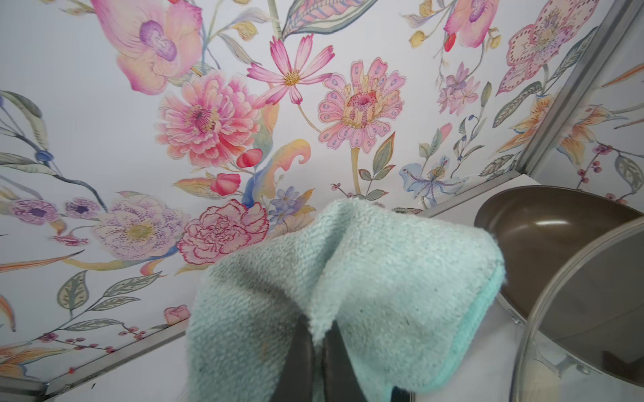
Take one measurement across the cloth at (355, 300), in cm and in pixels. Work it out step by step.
Actual span ≈ 12.3 cm
Opposite edges: (195, 300), (492, 300)
Apparent span = 492 − 195 = 297 px
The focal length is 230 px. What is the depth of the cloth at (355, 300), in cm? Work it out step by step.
Depth = focal length × actual span ÷ apparent span = 230 × 12.3 ÷ 297 = 9.5 cm
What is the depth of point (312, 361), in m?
0.071
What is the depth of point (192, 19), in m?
0.213
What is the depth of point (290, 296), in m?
0.086
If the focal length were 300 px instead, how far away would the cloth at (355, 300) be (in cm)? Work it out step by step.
Depth = focal length × actual span ÷ apparent span = 300 × 12.3 ÷ 297 = 12.4 cm
